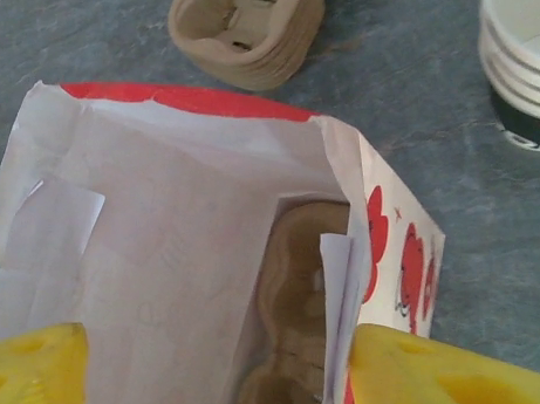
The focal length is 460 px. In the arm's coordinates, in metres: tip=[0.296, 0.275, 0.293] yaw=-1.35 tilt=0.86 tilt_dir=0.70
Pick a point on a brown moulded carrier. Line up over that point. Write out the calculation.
Brown moulded carrier: pixel (291, 365)
Going straight down, the gripper lands at: (401, 316)
Gap right in the image ≈ -0.072 m
Gap up in the image ≈ -0.032 m
Image right, in the arm's axes = (cos(yaw), sin(yaw)) = (cos(-1.35), sin(-1.35)) = (0.219, -0.976)
Image up, in the arm's axes = (-sin(yaw), cos(yaw)) = (0.976, 0.219)
Move = gap right * image right + gap up * image up = -0.072 * (0.219, -0.976) + (-0.032) * (0.976, 0.219) = (-0.047, 0.063) m
Goal = tip + move = (0.296, 0.275) + (-0.047, 0.063) = (0.249, 0.338) m
Distance to move = sqrt((-0.047)^2 + 0.063^2) = 0.079 m
Already lined up (within 0.02 m)? 0.079 >= 0.02, so no
